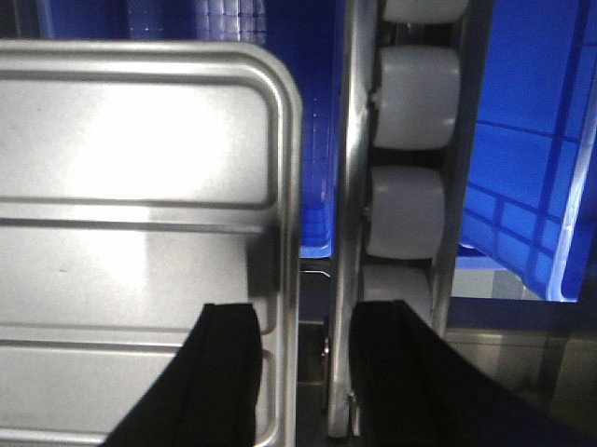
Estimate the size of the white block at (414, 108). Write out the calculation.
Physical size ≈ 3.0 cm
Endpoints: (412, 149), (419, 45)
Size in pixels = √((419 - 412)² + (149 - 45)²) = 104 px
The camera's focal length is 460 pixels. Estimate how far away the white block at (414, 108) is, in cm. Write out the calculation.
Distance from the camera = focal length · physical size / size in pixels = 460 · 3.0 / 104 = 13.3 cm
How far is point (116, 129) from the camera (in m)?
0.13
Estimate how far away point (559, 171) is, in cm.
36.1
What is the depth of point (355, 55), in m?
0.14
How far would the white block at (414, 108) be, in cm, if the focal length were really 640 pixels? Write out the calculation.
Distance from the camera = focal length · physical size / size in pixels = 640 · 3.0 / 104 = 18.5 cm
